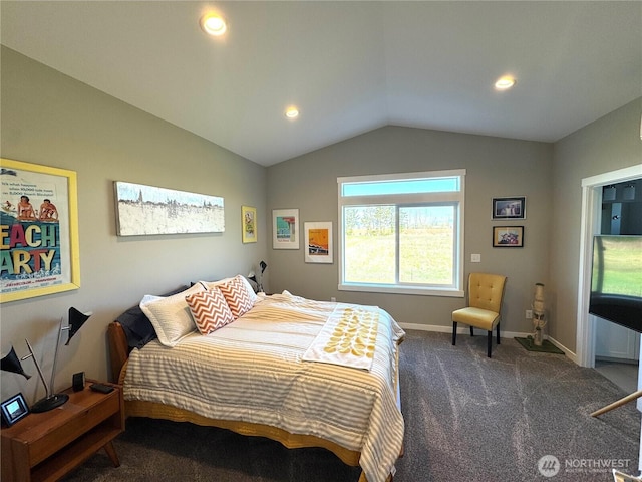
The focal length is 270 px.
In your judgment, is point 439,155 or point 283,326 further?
point 439,155

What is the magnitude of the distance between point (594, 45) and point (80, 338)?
13.6 ft

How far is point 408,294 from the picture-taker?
159 inches

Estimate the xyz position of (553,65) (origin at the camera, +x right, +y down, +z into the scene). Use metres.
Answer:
(1.79, -1.35, 2.04)

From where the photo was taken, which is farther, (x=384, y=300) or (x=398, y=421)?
(x=384, y=300)

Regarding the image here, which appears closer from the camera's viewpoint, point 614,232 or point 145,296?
point 145,296

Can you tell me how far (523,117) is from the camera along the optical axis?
295cm

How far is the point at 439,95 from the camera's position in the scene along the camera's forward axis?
280cm

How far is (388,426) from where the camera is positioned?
153 centimetres

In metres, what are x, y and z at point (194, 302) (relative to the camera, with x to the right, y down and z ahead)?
(-1.08, 0.52, 2.26)

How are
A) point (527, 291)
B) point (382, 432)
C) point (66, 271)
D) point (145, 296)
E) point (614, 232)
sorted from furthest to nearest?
point (527, 291)
point (614, 232)
point (145, 296)
point (66, 271)
point (382, 432)

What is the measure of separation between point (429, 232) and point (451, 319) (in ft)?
4.27

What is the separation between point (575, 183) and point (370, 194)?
93.9 inches

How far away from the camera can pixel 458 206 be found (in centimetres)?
379

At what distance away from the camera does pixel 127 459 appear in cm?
179

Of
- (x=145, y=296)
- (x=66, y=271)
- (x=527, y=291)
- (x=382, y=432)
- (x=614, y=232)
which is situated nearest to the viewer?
(x=382, y=432)

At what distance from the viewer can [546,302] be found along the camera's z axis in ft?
11.5

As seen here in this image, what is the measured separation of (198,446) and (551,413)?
9.10ft

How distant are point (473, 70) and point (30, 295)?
3624mm

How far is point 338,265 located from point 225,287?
79.0 inches

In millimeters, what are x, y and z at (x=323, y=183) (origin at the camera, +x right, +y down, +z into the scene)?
(40, -931, 4289)

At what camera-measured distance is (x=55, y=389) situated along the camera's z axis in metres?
1.79

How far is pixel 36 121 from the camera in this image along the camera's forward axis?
66.2 inches
